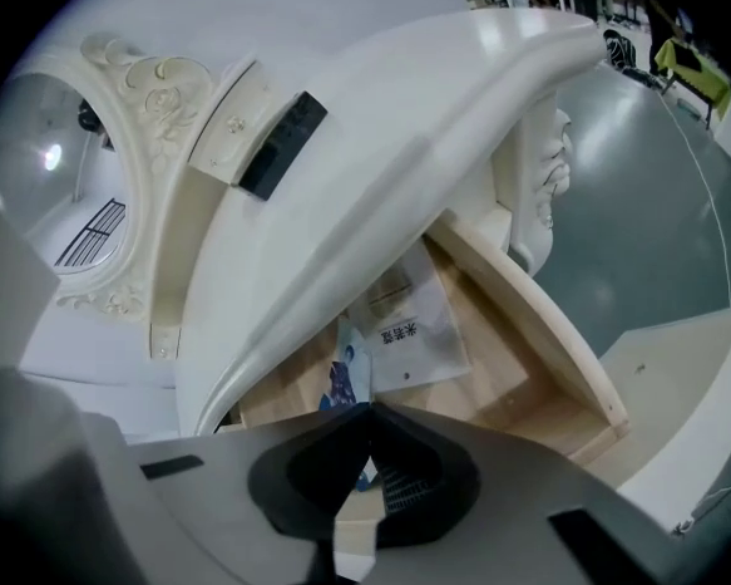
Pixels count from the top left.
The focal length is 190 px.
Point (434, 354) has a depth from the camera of 0.156 m.
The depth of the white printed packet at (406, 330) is 0.176 m.
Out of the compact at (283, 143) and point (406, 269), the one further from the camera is point (406, 269).
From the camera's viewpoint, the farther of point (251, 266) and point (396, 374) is point (396, 374).
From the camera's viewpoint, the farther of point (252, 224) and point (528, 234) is point (528, 234).
